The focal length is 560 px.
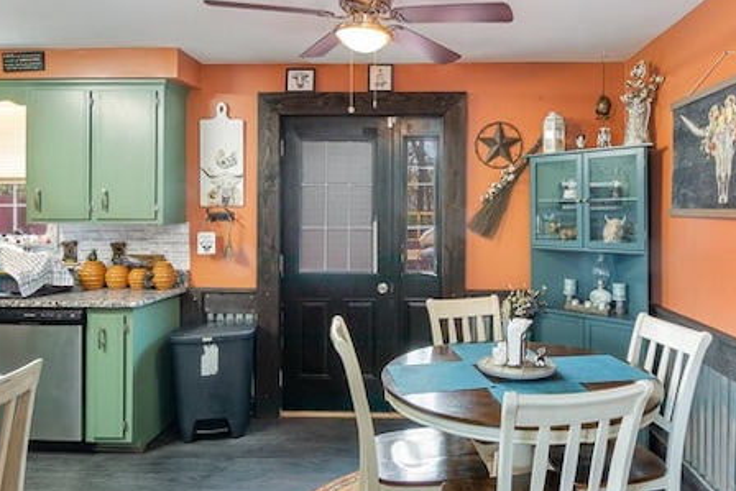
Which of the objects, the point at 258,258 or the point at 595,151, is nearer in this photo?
the point at 595,151

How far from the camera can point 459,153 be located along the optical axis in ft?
12.7

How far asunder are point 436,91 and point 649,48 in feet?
4.66

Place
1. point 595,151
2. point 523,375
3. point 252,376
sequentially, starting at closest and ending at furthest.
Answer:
point 523,375, point 595,151, point 252,376

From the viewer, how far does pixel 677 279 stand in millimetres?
2961

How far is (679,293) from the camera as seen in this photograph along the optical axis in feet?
9.68

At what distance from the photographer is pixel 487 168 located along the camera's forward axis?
3879 millimetres

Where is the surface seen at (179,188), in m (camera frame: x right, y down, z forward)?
(-1.31, -0.41, 4.03)

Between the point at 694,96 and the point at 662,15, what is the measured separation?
1.68 ft

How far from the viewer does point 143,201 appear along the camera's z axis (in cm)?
379

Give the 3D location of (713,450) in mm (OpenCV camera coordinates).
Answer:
(1656, 983, 2564)

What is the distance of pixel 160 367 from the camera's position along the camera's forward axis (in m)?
3.82

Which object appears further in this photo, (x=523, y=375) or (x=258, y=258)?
(x=258, y=258)

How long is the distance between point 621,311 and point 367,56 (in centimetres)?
237

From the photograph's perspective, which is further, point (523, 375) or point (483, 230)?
point (483, 230)

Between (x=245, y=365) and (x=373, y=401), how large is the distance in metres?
0.95

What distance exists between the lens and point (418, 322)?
4.01 meters

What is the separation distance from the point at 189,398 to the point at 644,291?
2.90 meters

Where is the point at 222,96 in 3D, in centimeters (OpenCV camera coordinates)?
(-104, -109, 410)

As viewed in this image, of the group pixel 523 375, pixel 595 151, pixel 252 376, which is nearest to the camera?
pixel 523 375

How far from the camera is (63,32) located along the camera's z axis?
11.3ft

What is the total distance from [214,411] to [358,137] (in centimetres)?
207

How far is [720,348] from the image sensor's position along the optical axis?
2445 mm
